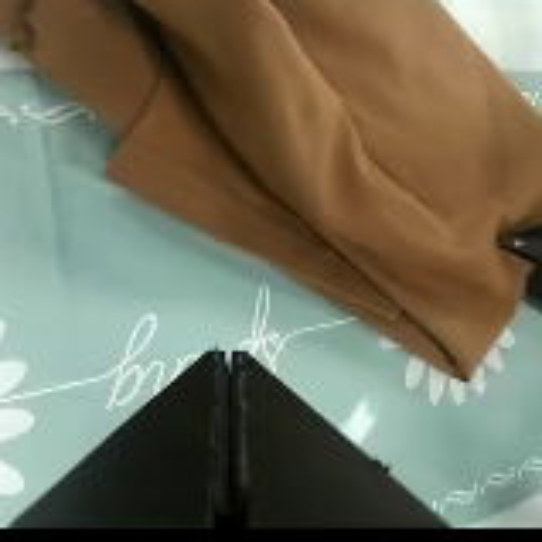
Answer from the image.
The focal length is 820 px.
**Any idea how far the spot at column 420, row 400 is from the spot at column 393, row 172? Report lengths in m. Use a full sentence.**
The 3D distance between the spot at column 420, row 400 and the spot at column 393, row 172 comes to 0.131 m.

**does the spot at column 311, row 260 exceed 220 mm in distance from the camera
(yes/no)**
Yes.

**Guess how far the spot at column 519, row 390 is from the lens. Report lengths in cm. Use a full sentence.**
The spot at column 519, row 390 sits 50.9 cm from the camera.

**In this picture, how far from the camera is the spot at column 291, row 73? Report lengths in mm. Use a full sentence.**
Seen from the camera, the spot at column 291, row 73 lies at a depth of 334 mm.

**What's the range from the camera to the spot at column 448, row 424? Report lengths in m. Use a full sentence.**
The z-distance from the camera to the spot at column 448, row 424 is 0.471 m.

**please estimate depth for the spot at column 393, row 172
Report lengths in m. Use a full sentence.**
In camera coordinates, the spot at column 393, row 172 has a depth of 0.415 m.

